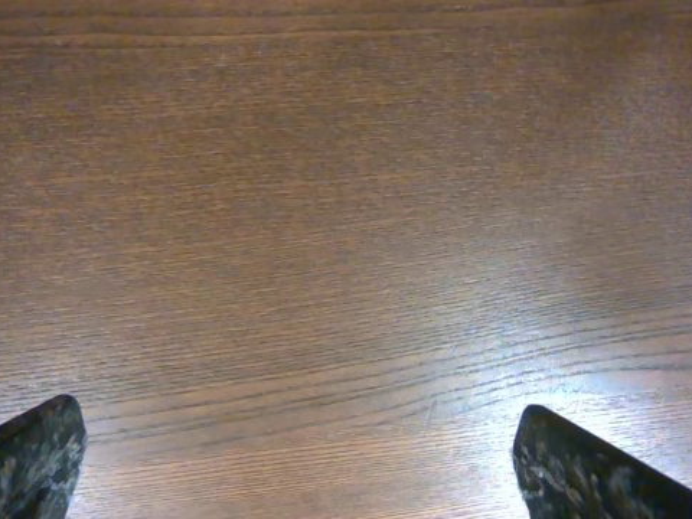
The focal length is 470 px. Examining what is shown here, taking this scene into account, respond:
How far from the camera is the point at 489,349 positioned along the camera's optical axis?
0.22 m

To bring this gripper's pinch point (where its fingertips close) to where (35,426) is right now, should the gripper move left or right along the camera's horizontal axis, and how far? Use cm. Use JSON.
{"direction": "left", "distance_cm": 4.4}

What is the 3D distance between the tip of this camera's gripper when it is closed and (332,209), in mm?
110

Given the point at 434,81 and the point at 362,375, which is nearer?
the point at 434,81

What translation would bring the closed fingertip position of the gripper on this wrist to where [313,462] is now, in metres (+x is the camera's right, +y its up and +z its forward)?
(-0.007, -0.063, 0.127)

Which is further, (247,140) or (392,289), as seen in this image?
(392,289)

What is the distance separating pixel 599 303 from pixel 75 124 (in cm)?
23.5

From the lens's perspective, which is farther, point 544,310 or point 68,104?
point 544,310

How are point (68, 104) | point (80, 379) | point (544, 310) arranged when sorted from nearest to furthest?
point (68, 104)
point (80, 379)
point (544, 310)

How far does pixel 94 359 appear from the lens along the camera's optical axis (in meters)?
0.19

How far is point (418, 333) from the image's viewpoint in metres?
0.21

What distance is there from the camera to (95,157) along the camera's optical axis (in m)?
0.17

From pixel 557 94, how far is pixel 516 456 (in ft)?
0.49

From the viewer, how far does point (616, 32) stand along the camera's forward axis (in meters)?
0.19

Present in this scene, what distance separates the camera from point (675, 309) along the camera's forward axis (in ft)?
0.76

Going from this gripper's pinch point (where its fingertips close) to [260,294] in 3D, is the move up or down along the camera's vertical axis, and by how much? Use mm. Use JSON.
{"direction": "up", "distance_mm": 19}

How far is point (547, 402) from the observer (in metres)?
0.23

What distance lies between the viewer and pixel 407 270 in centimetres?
20.3

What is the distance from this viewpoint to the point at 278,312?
198 mm

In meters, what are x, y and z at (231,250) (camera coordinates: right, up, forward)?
(-0.047, 0.004, 0.188)

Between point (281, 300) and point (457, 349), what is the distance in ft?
0.28

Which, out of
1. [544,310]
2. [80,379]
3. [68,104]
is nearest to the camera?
[68,104]

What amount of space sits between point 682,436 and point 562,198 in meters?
0.15

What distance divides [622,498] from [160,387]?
0.18 meters

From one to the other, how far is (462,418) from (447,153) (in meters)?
0.13

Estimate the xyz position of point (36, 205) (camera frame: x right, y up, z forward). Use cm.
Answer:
(-11.9, 2.1, 17.0)

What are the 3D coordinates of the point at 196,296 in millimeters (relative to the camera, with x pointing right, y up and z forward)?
(-62, -15, 190)
